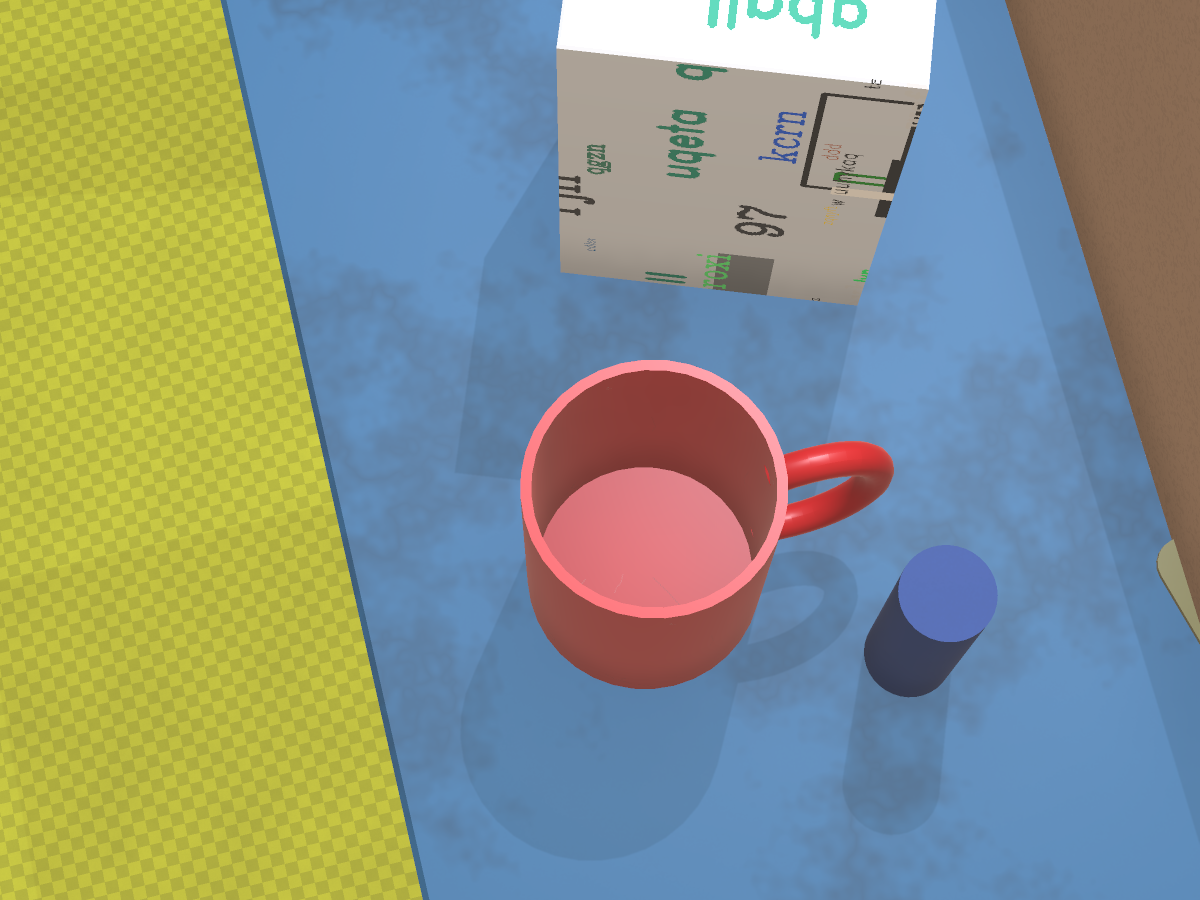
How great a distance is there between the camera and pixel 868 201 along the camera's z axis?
2.280 ft

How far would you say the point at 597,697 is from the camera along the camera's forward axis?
0.742 m

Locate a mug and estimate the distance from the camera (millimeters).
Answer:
(667, 517), 754 millimeters

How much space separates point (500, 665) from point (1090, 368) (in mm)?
210

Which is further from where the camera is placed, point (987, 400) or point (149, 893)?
point (149, 893)

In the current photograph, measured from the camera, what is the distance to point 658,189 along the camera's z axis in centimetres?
70.5

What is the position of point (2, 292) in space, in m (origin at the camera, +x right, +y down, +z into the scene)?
(-0.406, -0.107, 1.647)

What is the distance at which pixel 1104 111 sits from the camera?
0.730 metres

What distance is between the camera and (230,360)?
5.365 feet

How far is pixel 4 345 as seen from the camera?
163.7 cm

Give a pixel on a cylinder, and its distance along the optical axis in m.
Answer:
[930, 620], 0.665 m

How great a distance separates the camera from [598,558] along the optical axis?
0.751 meters

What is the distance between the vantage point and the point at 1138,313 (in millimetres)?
741

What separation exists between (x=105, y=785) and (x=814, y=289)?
0.915 metres

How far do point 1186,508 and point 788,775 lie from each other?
145 mm

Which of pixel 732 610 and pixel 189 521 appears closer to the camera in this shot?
pixel 732 610

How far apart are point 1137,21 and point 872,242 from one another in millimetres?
100

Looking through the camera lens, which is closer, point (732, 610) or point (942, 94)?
point (732, 610)

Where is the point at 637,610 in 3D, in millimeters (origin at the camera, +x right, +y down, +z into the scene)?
(10, 43, 646)
